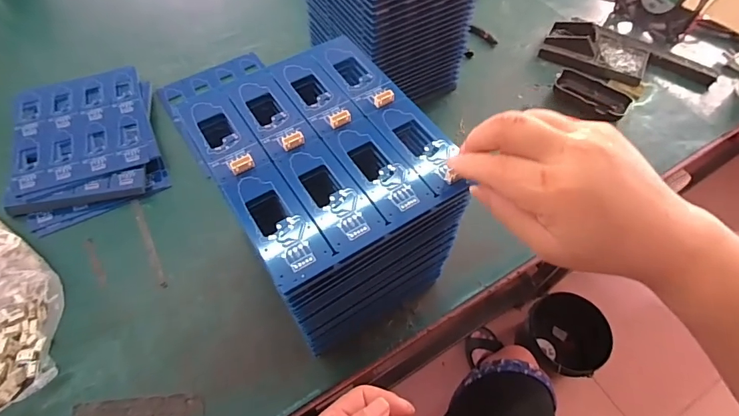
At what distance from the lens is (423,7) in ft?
1.692

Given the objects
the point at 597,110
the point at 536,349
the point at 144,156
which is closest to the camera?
the point at 144,156

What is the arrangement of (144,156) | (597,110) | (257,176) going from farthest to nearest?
(597,110)
(144,156)
(257,176)

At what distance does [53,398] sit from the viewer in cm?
42.9

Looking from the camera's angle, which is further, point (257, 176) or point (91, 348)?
point (91, 348)

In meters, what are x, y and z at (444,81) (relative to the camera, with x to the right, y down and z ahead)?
(0.112, -0.188, 0.639)

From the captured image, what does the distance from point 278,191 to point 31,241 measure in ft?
1.308

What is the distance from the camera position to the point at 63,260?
50.1 cm

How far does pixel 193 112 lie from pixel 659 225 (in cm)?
32.8

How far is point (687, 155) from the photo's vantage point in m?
0.607

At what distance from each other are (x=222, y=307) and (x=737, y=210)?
6.287 feet

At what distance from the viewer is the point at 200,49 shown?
69.3 cm

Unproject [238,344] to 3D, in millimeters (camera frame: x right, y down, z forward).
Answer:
(-141, 146, 461)

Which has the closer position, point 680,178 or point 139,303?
point 139,303

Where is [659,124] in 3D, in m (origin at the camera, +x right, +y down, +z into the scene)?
(0.421, -0.121, 0.622)

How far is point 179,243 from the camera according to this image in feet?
1.699

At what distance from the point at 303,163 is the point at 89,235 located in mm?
366

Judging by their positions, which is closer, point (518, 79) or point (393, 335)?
point (393, 335)

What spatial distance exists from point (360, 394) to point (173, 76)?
54.3 cm

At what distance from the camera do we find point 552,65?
2.262 ft

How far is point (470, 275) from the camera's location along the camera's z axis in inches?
19.77

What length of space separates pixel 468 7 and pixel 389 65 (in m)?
0.133

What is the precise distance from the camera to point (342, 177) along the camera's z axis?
1.006 ft
